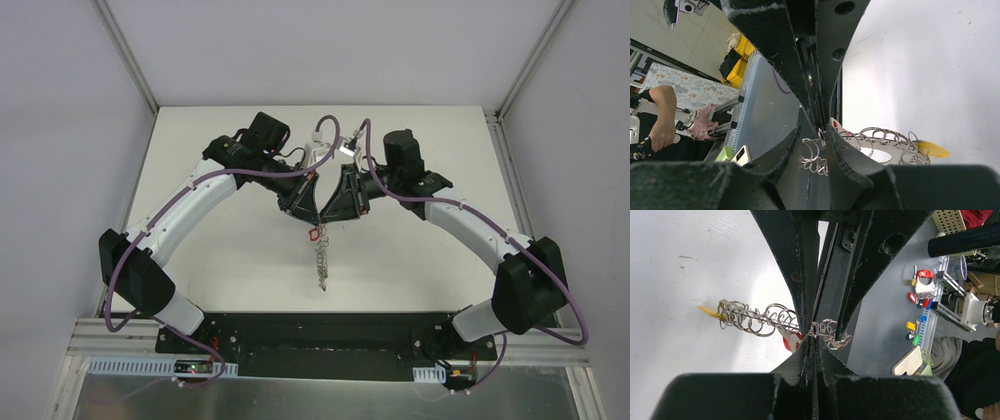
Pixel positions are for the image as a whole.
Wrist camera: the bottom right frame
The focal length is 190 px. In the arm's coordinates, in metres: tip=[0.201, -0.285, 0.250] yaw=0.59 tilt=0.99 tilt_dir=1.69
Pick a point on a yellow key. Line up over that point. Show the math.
Yellow key: pixel (708, 311)
Where the gripper would land: (799, 336)
Offset right in the picture ≈ -0.057 m
Offset up in the picture ≈ 0.020 m
Picture right, in the arm's axes = (cos(yaw), sin(yaw)) = (cos(0.59), sin(0.59)) = (0.831, 0.556)
Picture up, in the arm's axes = (-sin(yaw), cos(yaw)) = (-0.556, 0.831)
Move = offset right × picture right + offset up × picture up = -0.057 × (0.831, 0.556) + 0.020 × (-0.556, 0.831) = (-0.058, -0.015) m
Goal = tip + move = (0.201, -0.285) + (-0.058, -0.015) = (0.143, -0.300) m
Length of the move = √((-0.058)² + (-0.015)²) = 0.060 m
Lined up before the move (within 0.02 m)? 0.060 ≥ 0.02, so no
